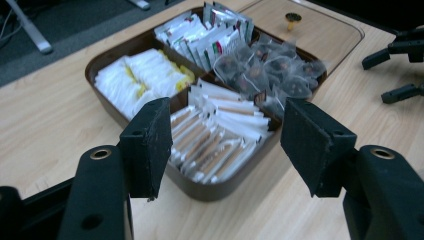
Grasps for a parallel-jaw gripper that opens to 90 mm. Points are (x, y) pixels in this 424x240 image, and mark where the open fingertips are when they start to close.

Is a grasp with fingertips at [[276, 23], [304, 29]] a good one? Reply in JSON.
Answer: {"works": true}

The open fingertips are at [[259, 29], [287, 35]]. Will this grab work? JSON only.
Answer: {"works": false, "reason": "misses"}

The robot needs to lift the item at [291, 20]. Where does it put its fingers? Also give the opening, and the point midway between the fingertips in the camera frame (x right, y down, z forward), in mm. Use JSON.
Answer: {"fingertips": [[279, 25], [300, 28]], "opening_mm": 42, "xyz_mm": [161, -193, 448]}

